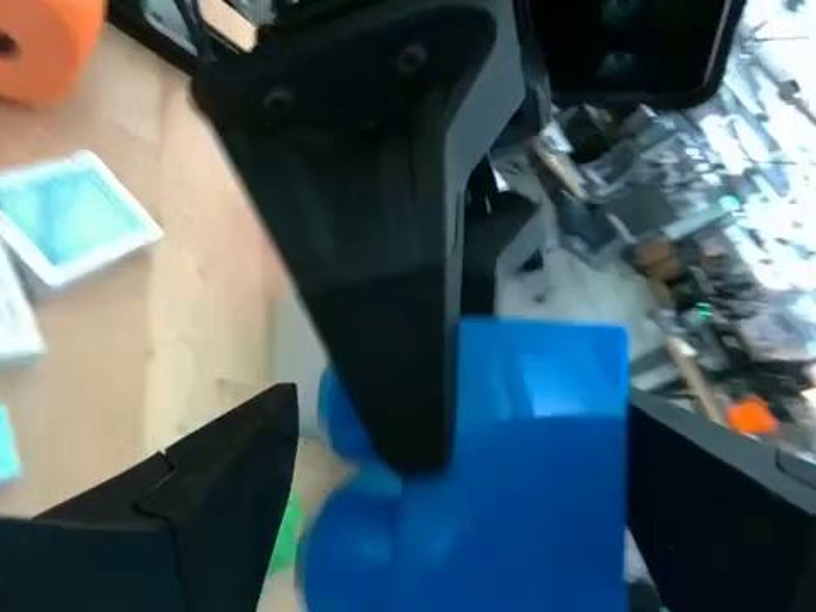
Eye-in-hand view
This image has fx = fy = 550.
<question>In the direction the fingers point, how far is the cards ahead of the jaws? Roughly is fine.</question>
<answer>About 20 centimeters along the axis.</answer>
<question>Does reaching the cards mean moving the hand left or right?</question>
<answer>left</answer>
